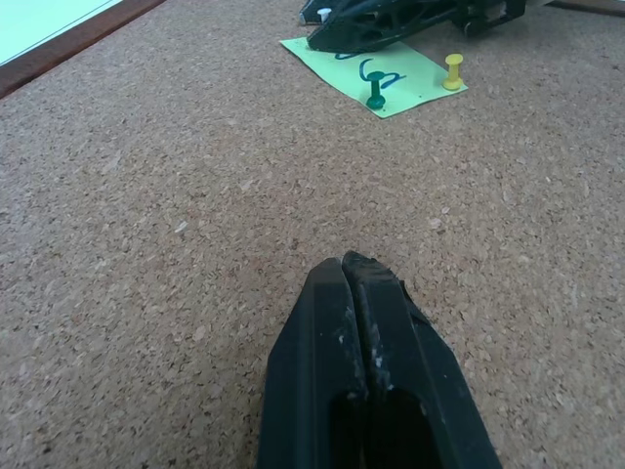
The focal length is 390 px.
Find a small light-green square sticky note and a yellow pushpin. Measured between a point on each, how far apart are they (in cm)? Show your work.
Small light-green square sticky note: at (411, 83), depth ≈ 17.0 cm
Yellow pushpin: at (452, 83), depth ≈ 16.7 cm
Difference in the image plane ≈ 1.7 cm
Depth difference = 17.0 - 16.7 = 0.3 cm
Straight-line distance = √(difference in the image plane² + depth difference²) = √(1.7² + 0.3²) = 1.7 cm
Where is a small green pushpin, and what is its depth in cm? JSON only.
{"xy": [376, 100], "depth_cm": 15.6}
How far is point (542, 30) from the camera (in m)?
0.21
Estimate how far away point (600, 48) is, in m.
0.19
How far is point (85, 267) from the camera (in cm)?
10.9
